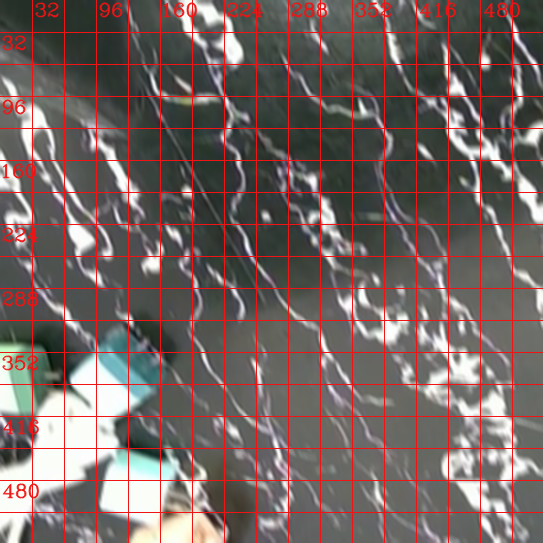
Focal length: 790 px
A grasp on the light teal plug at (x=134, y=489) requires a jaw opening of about 0.04 m.
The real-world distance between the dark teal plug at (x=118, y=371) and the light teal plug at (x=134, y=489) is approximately 0.09 m.
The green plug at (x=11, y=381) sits 0.51 m from the camera.
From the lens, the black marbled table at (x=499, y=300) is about 0.47 m away.
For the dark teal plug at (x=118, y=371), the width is 0.05 m.
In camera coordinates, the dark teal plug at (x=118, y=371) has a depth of 0.49 m.
